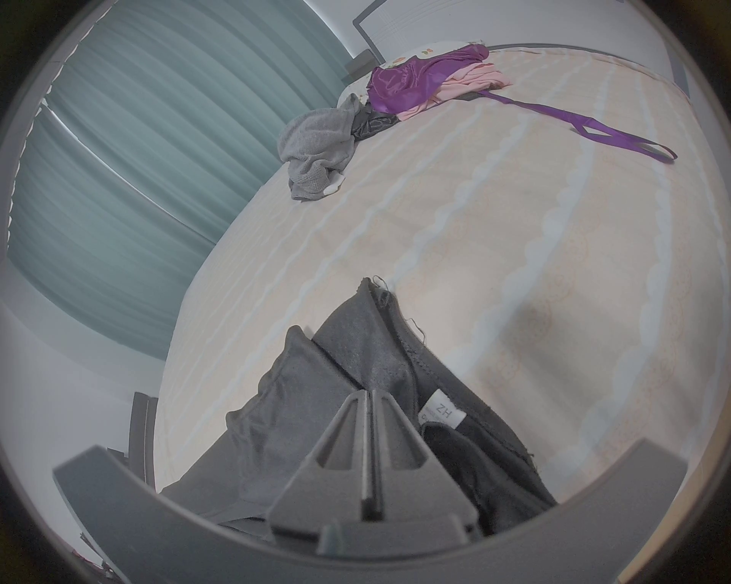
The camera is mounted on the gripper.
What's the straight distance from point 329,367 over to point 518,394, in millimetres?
About 108 millimetres.
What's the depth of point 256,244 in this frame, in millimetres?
About 409 millimetres from the camera.
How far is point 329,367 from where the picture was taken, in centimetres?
Depth: 12.1 centimetres.
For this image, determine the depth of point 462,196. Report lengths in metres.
The depth is 0.146 metres.
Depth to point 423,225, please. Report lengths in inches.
It's 6.1 inches away.
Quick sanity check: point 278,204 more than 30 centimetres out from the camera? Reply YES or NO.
YES
